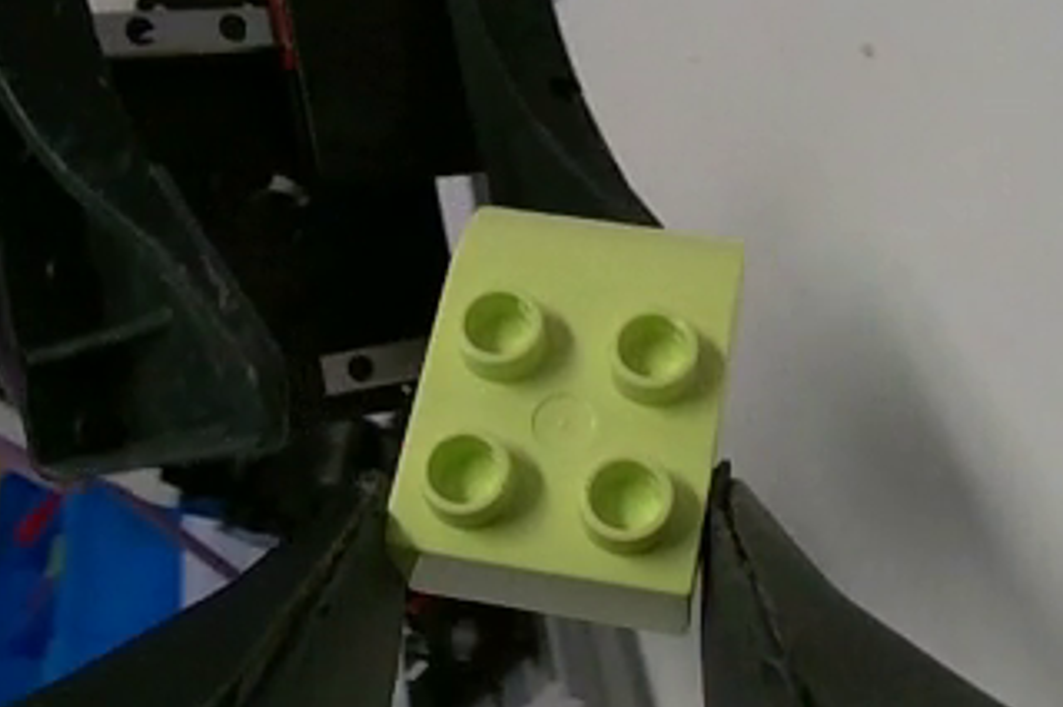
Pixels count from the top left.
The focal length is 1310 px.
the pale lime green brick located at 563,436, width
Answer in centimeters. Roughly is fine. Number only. 3
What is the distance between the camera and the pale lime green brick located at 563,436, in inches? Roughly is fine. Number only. 5
